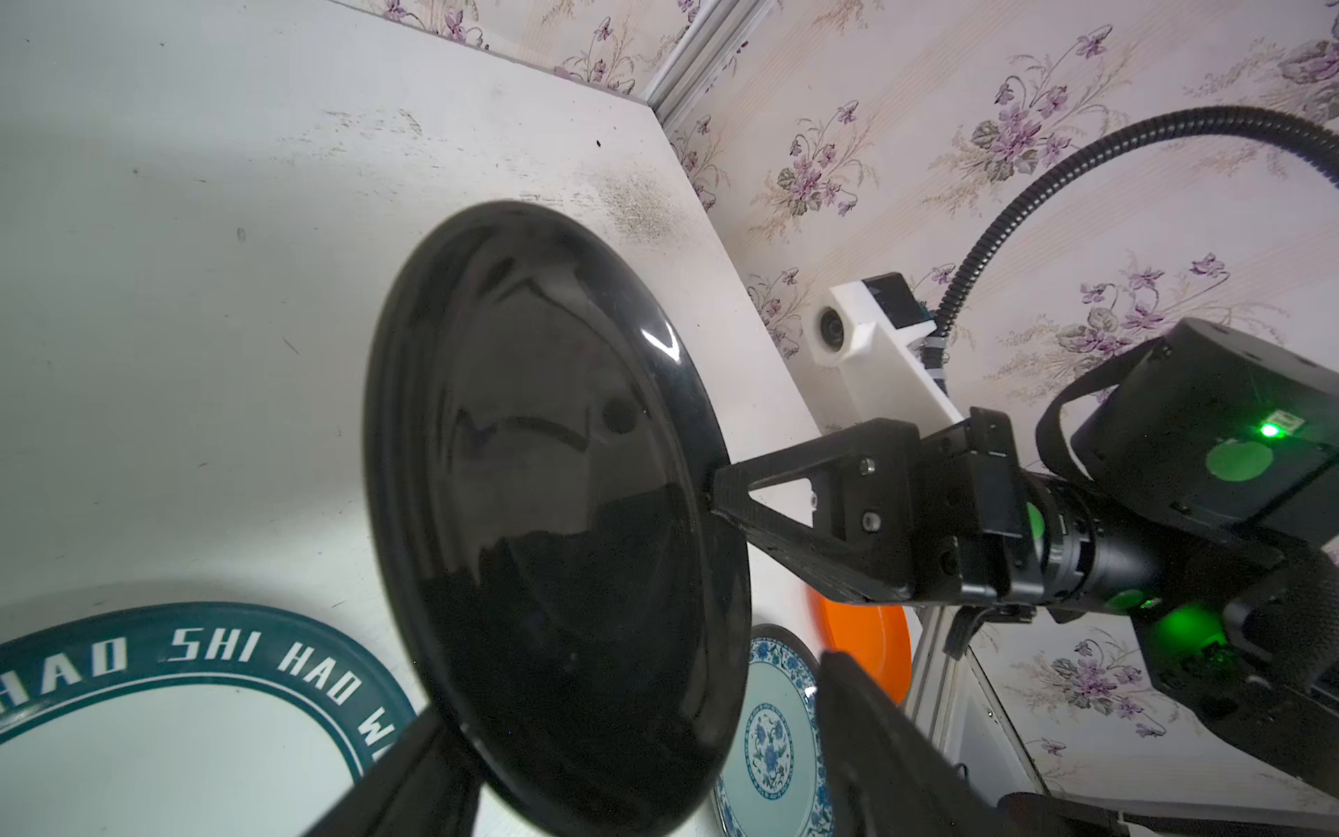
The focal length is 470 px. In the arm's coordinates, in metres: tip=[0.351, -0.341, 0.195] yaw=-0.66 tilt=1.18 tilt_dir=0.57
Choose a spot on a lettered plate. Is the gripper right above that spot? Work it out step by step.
Lettered plate: pixel (202, 716)
Spot straight below the gripper: (413, 716)
Offset right in the image ~ -0.074 m
Offset up in the image ~ -0.001 m
Image right, in the arm's axes = (cos(yaw), sin(yaw)) = (cos(-0.66), sin(-0.66)) = (0.790, -0.613)
Image up, in the arm's axes = (-sin(yaw), cos(yaw)) = (0.613, 0.790)
Move = offset right * image right + offset up * image up = -0.074 * (0.790, -0.613) + (-0.001) * (0.613, 0.790) = (-0.059, 0.045) m
Target = tip + move = (0.351, -0.341) + (-0.059, 0.045) = (0.292, -0.296) m
Length of the move = sqrt((-0.059)**2 + 0.045**2) = 0.074 m
Lined up (within 0.02 m)? 0.074 >= 0.02, so no
